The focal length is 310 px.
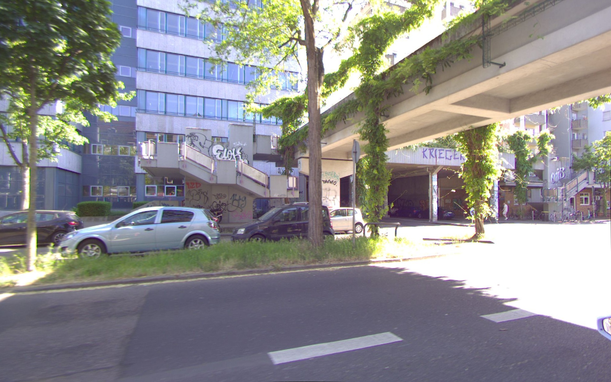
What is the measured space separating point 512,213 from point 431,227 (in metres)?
19.4

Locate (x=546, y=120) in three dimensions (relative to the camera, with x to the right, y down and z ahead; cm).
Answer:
(3676, -1078, 4826)

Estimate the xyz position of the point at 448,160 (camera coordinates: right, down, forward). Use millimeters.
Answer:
(12484, -2816, 27761)

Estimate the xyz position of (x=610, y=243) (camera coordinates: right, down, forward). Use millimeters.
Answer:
(10745, 1706, 11114)

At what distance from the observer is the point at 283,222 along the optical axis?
1005 cm

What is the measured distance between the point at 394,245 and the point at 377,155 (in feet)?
13.3

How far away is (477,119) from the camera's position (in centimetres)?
1274

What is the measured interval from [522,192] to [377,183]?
27.4 m

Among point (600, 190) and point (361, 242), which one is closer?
point (361, 242)

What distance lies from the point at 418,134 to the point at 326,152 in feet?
25.2

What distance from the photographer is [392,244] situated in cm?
924

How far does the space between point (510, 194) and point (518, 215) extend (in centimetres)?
539

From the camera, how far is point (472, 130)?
13.2m

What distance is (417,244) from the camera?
31.1 feet

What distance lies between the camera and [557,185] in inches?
1185

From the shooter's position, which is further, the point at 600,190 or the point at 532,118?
the point at 532,118

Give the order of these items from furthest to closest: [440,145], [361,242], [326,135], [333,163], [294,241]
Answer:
[440,145] > [333,163] > [326,135] > [361,242] > [294,241]

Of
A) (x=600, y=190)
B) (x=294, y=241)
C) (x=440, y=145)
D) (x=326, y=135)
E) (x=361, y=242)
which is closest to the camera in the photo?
(x=294, y=241)

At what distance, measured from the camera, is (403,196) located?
43.8 metres

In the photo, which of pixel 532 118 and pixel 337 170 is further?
pixel 532 118

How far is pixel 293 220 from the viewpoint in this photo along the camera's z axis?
10.3m

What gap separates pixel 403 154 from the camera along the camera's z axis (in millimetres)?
25944

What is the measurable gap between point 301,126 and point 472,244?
12.3 metres
